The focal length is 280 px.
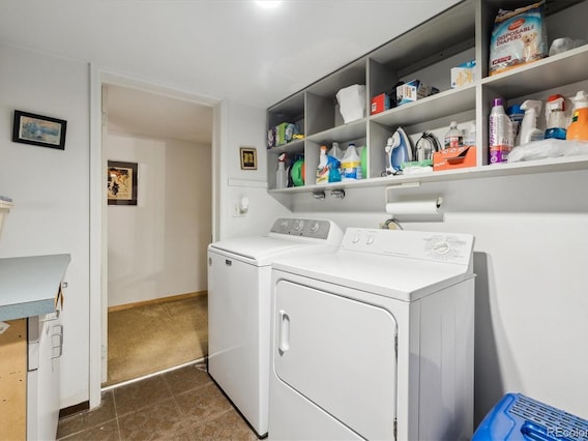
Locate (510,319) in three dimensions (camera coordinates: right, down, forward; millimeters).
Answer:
(1026, 469, 1376)

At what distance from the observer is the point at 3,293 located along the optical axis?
0.86 metres

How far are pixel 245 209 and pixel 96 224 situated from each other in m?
1.08

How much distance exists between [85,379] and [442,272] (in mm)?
2177

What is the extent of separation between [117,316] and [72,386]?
1.70 meters

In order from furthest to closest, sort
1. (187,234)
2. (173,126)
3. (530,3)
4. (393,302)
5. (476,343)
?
(187,234)
(173,126)
(476,343)
(530,3)
(393,302)

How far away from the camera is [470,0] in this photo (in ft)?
4.10

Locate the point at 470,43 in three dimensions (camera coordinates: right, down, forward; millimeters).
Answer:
(908, -912, 1490)

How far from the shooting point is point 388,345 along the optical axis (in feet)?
3.21

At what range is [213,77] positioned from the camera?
1.93 m

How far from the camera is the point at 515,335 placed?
1.36m

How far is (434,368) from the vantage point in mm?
1068

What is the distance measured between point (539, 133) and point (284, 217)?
1.73m

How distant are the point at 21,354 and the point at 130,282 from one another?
117 inches

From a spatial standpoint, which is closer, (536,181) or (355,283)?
(355,283)

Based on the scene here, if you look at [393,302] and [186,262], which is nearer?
[393,302]

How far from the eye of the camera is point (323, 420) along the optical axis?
3.94 ft

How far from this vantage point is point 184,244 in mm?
3933

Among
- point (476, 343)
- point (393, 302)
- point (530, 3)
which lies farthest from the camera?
point (476, 343)

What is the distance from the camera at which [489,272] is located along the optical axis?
1443mm

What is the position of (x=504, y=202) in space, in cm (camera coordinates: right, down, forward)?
(101, -9, 139)

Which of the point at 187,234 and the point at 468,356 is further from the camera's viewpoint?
the point at 187,234

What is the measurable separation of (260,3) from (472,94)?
104 centimetres
